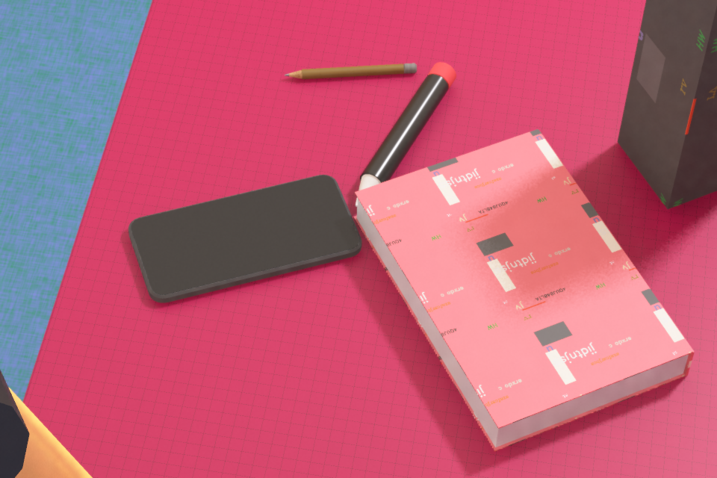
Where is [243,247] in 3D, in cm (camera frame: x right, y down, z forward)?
(-7.9, 0.6, 136.7)

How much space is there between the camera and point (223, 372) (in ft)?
4.305

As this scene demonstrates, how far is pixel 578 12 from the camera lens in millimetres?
1531

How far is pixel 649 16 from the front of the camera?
1339 millimetres

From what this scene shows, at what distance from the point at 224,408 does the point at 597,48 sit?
0.425 m

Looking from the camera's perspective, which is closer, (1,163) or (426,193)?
(426,193)

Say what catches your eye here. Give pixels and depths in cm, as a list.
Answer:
- marker (408, 126): 142.8 cm
- phone (243, 238): 137.2 cm

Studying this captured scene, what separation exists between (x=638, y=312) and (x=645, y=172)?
0.467ft

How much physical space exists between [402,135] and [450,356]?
0.632 feet

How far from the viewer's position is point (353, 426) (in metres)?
1.289

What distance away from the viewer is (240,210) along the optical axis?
138.8 cm

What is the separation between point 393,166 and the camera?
1.410 meters

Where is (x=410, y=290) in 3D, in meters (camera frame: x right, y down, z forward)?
(0.035, 0.034, 1.338)

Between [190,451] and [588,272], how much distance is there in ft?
0.958

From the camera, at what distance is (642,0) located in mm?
1541

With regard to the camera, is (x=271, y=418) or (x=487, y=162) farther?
(x=487, y=162)

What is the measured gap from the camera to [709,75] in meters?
1.308
